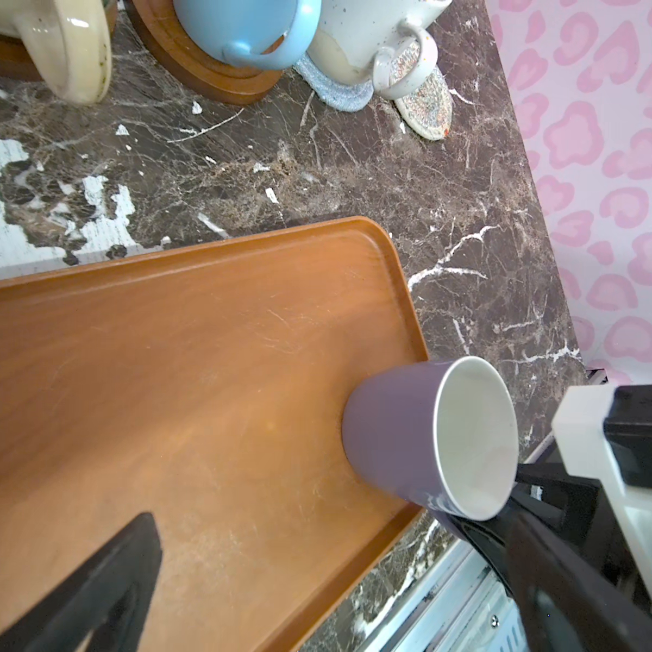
To get the tool pointing straight at the grey-blue coaster at column 349, row 98, which way do I go and by how much (inches)?
=> Right: 0.8 inches and up: 4.3 inches
At what distance from the camera does the grey-blue coaster at column 349, row 98 appear (inches)?
=> 12.7 inches
